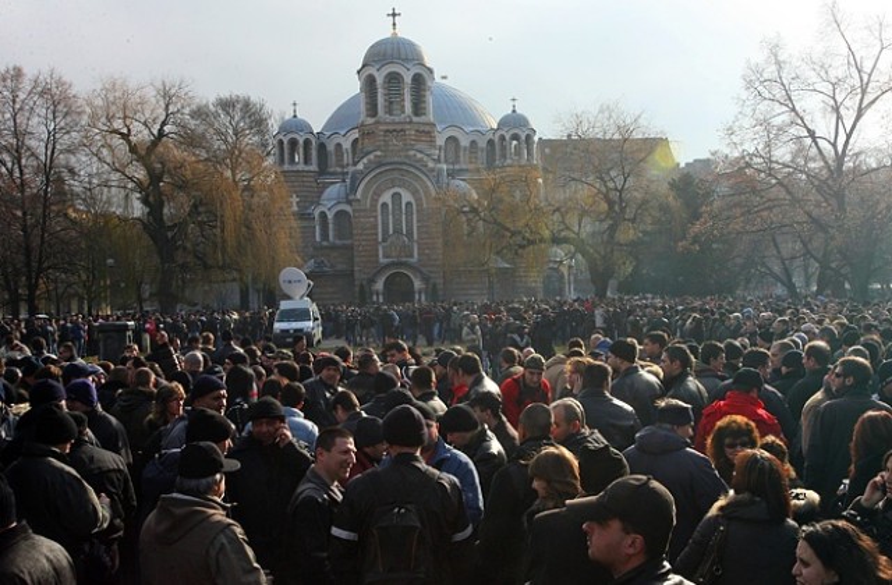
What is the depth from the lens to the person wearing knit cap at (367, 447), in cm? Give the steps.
Opposite edges: (366, 415), (363, 473)
Actual size across the view ≈ 34.9 cm
Apparent size = √((366 - 363)² + (473 - 415)²) = 58 px
Focal length ≈ 950 px
Distance = focal length × actual size / apparent size = 950 × 34.9 / 58 = 571.6 cm
